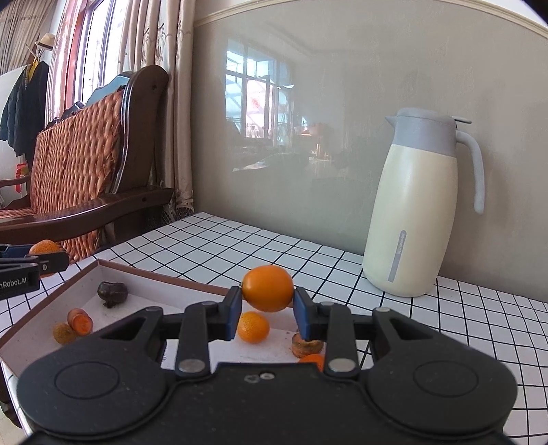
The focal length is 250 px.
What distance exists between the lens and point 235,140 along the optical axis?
0.586 metres

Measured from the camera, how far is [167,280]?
29.1 centimetres

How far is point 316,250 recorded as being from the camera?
48.1 centimetres

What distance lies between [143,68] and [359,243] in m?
0.667

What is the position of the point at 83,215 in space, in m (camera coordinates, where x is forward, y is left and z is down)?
(0.423, 0.376, -0.036)

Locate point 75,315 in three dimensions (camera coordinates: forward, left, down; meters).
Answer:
(0.223, 0.222, 0.095)

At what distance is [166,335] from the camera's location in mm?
84

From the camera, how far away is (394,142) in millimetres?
318

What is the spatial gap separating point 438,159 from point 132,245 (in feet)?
1.767

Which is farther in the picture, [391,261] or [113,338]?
[391,261]

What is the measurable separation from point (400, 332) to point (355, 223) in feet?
1.438

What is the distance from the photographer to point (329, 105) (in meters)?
0.448

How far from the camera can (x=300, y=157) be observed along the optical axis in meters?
0.515

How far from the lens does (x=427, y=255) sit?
1.013ft

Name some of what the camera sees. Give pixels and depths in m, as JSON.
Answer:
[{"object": "dark wrinkled fruit", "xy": [111, 292], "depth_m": 0.273}, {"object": "smooth small orange", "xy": [268, 288], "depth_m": 0.135}, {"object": "checked tablecloth", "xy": [240, 240], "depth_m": 0.512}]

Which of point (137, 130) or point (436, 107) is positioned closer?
point (436, 107)

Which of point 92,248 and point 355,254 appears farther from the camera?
point 92,248

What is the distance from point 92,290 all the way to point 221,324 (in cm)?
30.9
